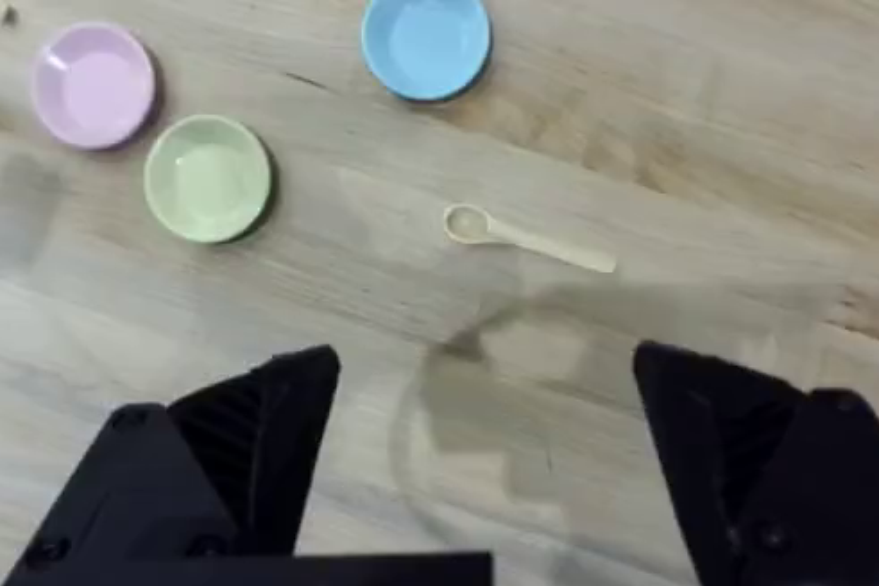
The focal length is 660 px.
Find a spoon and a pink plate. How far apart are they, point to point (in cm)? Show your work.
Spoon: at (475, 226), depth ≈ 40.9 cm
Pink plate: at (92, 77), depth ≈ 41.5 cm
Offset in the image plane ≈ 26.1 cm
Depth offset = 41.5 - 40.9 = 0.6 cm
Total distance = √(offset in the image plane² + depth offset²) = √(26.1² + 0.6²) = 26.1 cm
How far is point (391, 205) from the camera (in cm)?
41.2
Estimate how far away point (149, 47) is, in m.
0.419
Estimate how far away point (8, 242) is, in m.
0.422
